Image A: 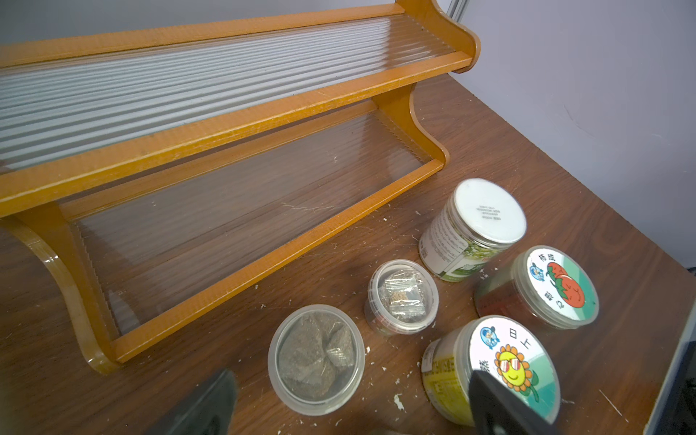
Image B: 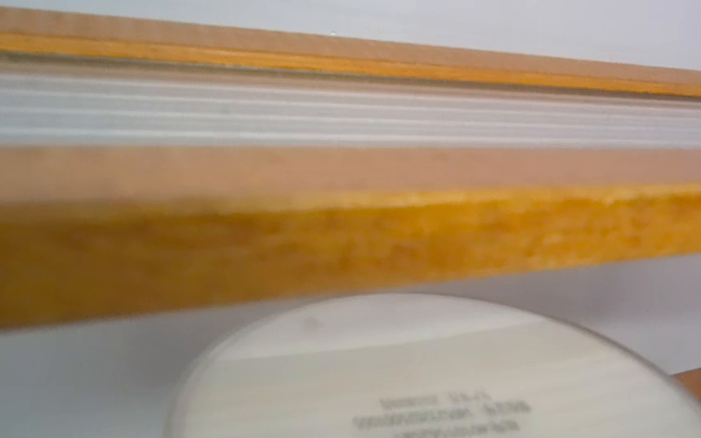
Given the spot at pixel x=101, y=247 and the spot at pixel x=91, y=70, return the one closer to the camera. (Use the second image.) the spot at pixel x=101, y=247
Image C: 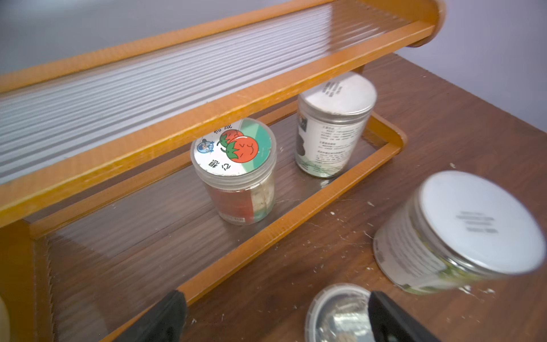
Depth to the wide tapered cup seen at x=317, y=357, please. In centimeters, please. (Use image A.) 20.1 cm
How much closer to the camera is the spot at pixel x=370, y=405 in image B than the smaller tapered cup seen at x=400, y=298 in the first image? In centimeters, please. 15.6 cm
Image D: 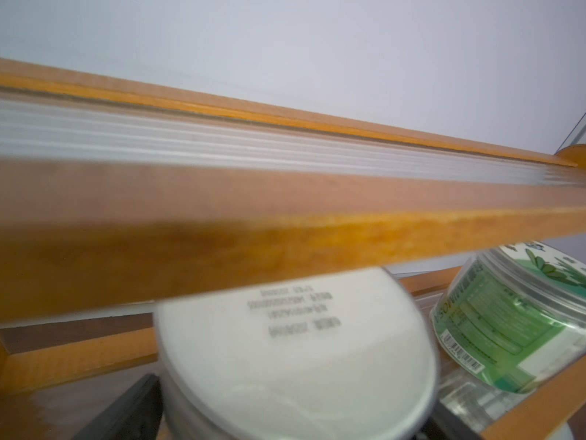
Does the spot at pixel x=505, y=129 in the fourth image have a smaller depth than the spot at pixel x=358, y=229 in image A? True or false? false
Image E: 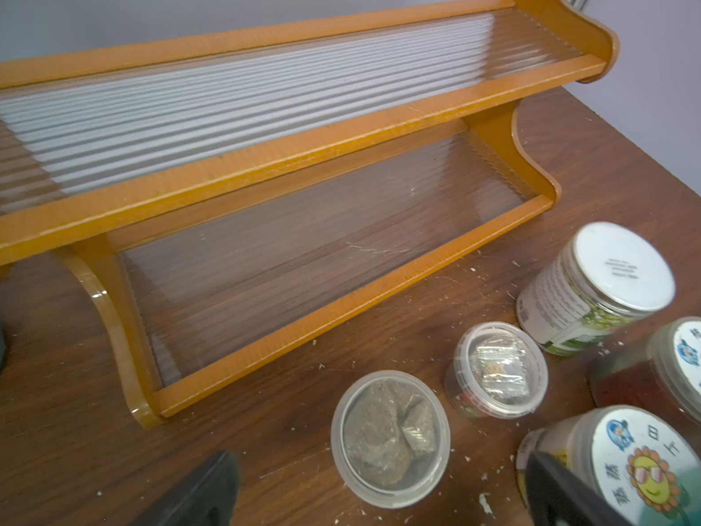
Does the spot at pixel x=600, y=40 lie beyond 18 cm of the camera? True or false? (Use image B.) true
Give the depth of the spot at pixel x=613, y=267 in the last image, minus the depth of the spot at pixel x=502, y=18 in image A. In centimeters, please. -31.8 cm
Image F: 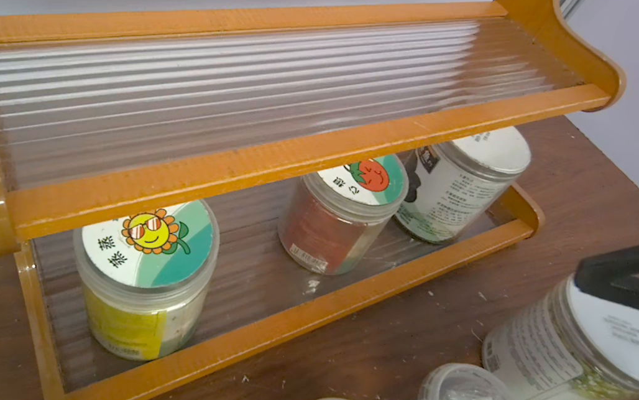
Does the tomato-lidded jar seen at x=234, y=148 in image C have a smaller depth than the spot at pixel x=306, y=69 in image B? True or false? false
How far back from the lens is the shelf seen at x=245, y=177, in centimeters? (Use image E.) 17.7 cm
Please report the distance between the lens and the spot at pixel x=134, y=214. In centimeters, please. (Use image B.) 4.4 cm
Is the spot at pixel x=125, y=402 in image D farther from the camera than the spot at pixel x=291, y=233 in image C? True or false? false
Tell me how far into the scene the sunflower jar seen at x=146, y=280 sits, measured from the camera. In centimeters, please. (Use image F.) 21.6 cm
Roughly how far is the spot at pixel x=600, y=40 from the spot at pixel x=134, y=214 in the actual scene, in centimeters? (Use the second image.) 39.3 cm
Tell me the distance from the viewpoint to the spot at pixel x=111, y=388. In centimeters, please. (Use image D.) 12.0 cm
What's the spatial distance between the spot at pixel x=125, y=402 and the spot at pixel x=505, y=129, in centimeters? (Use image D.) 61.3 cm
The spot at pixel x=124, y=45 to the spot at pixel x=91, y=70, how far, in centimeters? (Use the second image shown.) 0.9 cm
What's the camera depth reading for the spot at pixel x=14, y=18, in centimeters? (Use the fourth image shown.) 20.1 cm
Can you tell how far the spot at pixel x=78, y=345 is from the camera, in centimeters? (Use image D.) 13.1 cm
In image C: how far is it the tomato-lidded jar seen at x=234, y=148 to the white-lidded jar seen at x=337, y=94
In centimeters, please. 12.7 cm
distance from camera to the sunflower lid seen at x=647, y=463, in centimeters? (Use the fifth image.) 16.3 cm
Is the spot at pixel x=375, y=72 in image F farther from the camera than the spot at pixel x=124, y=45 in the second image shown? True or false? true
